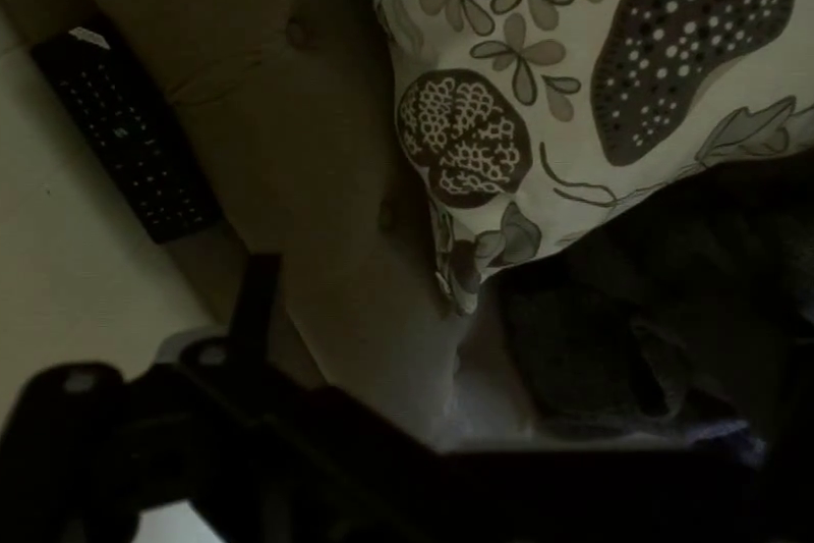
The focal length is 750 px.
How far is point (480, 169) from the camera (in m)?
0.511
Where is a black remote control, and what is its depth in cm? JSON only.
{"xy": [127, 134], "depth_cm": 49.5}
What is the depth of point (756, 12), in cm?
45.5
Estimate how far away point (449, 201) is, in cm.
53.8
